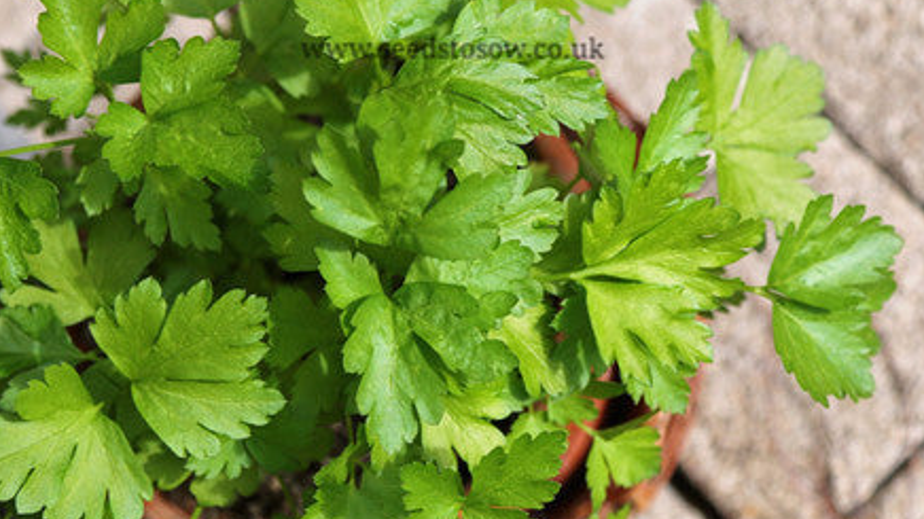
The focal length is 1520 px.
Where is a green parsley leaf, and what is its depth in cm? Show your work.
Position in the image: (660, 278)
Edge pixels: (647, 401), (674, 162)
Size in pixels = √((674 - 647)² + (401 - 162)²) = 241 px
Real size ≈ 7.4 cm
Depth = focal length · real size / size in pixels = 1520 · 7.4 / 241 = 46.7 cm
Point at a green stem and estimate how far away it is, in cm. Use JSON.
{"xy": [34, 149], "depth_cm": 46.7}
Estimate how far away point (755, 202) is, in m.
0.528
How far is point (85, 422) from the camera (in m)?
0.469
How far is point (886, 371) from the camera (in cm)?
69.7
